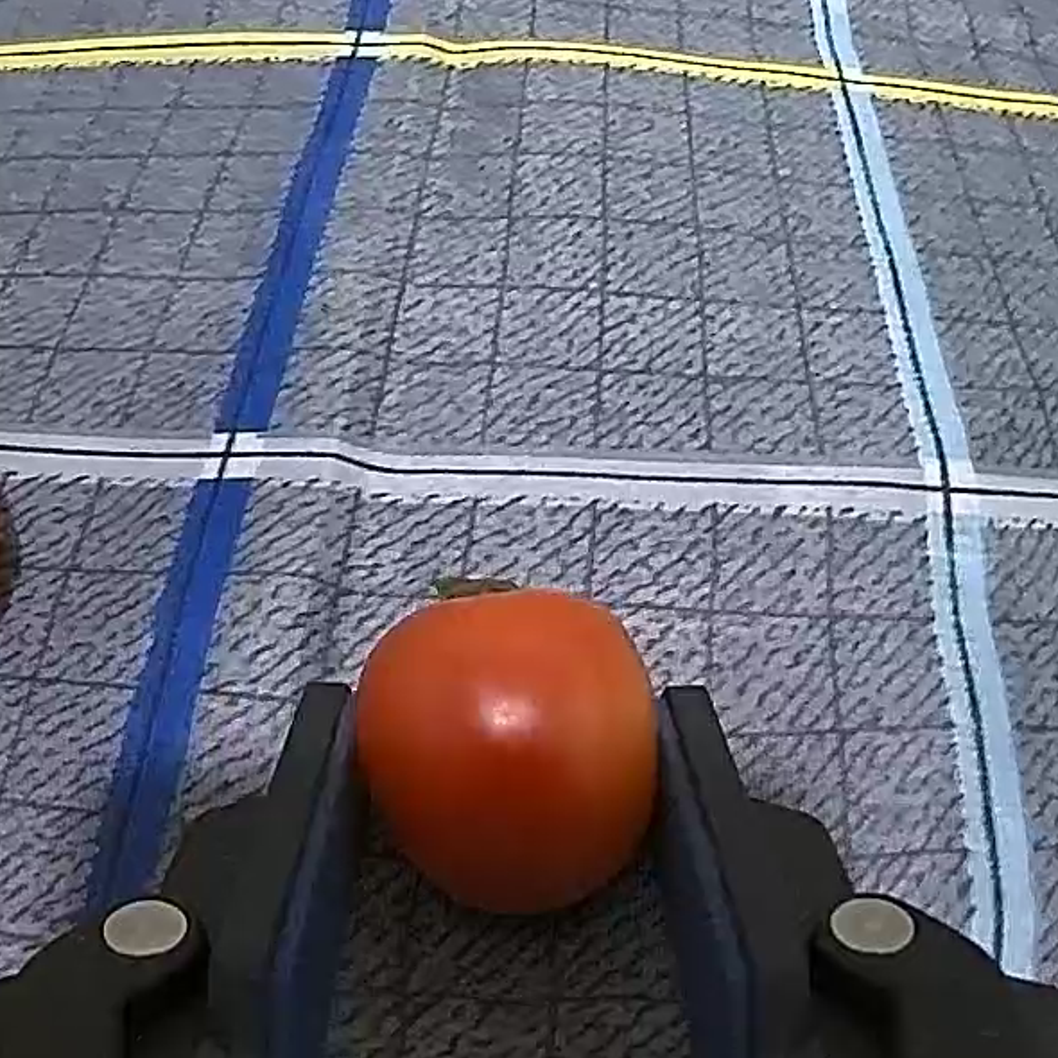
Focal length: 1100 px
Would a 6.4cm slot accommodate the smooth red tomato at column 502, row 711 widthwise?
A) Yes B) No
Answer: A) Yes
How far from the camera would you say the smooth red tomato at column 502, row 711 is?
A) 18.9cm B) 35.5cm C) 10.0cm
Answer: C) 10.0cm
